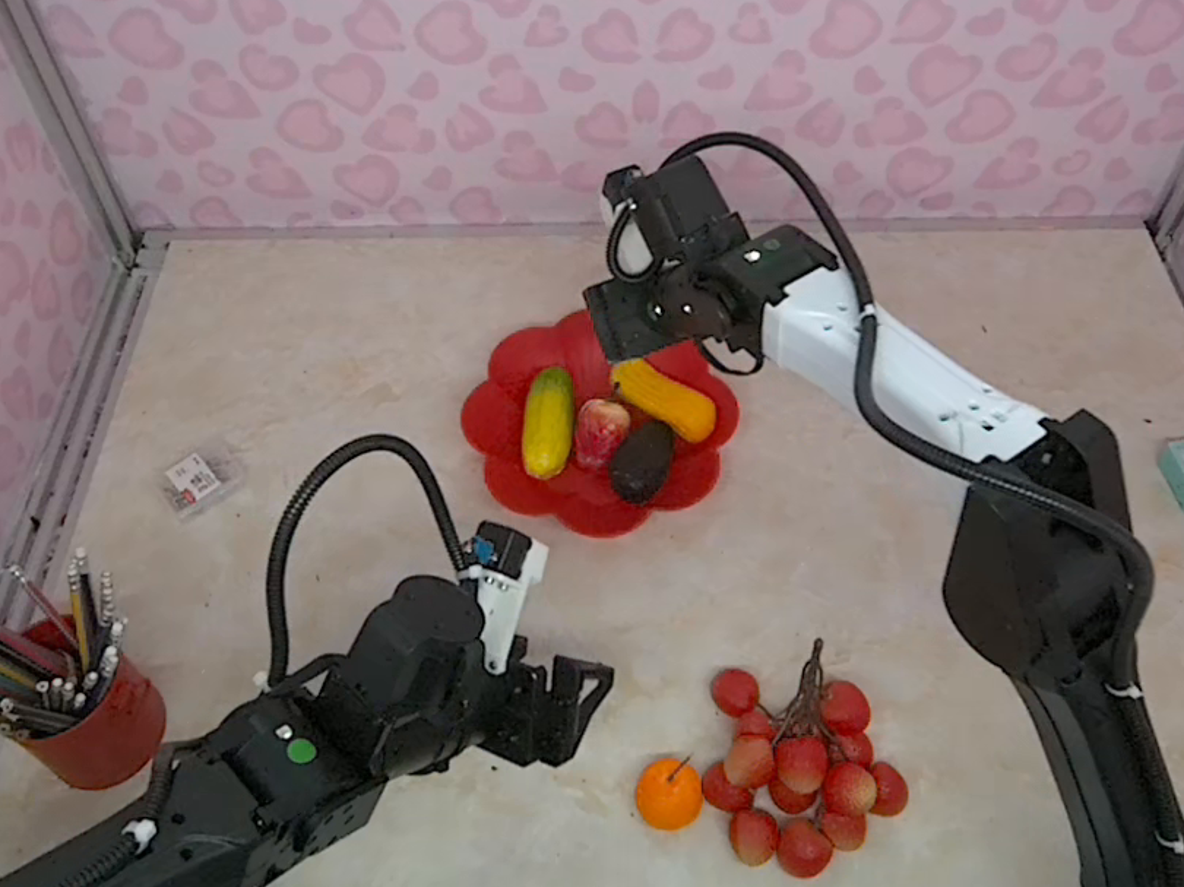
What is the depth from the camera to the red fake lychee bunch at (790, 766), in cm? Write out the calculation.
Actual size: about 13.2 cm
Edges: (711, 802), (868, 731)
Apparent size = sqrt((868 - 711)^2 + (802 - 731)^2) = 172 px
Focal length: about 1090 px
Depth = focal length * actual size / apparent size = 1090 * 13.2 / 172 = 83.7 cm
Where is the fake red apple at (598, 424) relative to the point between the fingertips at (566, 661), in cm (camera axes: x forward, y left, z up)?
20.8, -2.6, 15.5
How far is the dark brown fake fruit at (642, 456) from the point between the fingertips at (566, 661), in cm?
23.4
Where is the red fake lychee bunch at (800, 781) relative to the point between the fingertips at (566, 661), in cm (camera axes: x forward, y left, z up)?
-1.1, -17.0, -8.4
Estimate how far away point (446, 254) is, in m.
1.225
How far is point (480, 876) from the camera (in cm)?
80.9
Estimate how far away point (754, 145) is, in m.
0.804
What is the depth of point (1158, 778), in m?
0.631
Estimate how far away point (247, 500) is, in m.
1.021
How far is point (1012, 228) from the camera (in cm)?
124.6
